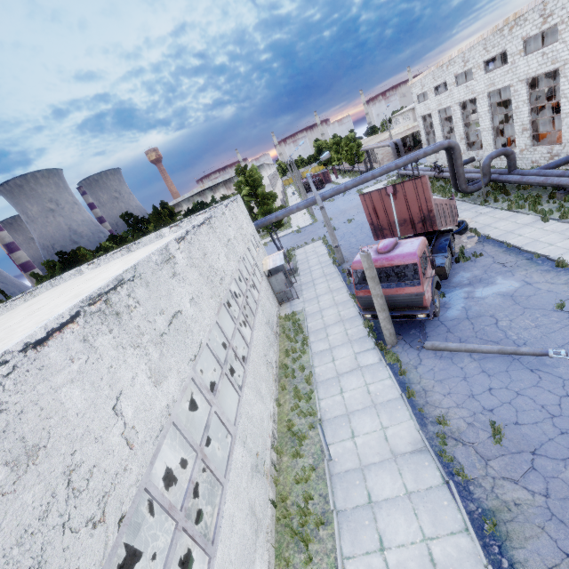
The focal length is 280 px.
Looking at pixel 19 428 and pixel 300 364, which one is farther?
pixel 300 364

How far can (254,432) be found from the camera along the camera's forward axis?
9.05 meters

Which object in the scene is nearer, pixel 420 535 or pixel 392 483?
pixel 420 535

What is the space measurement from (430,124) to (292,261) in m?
30.9

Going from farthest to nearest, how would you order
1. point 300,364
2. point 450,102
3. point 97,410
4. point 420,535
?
point 450,102 > point 300,364 > point 420,535 > point 97,410

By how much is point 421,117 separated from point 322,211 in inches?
1121

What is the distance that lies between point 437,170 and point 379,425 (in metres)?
32.5

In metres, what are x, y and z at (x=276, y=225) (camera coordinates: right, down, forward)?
(-0.73, -5.74, 27.64)

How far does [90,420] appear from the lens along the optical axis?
13.5 ft

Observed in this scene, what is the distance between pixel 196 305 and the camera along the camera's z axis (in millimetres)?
8492

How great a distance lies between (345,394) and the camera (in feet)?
36.7

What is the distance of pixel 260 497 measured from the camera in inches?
312

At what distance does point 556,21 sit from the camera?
59.9ft

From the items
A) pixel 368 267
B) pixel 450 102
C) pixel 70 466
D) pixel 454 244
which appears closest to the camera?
pixel 70 466

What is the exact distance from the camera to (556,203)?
689 inches

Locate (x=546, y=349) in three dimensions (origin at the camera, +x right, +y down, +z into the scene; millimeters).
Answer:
(8383, 2092, 9109)

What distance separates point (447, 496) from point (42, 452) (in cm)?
853

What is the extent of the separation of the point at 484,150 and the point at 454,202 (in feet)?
59.8

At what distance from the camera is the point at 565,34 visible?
1805 cm

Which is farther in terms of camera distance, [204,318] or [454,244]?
[454,244]

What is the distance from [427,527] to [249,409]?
547cm

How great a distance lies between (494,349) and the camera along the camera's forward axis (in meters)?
9.90

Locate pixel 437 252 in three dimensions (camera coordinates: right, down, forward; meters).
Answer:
(8.27, -1.70, 15.34)
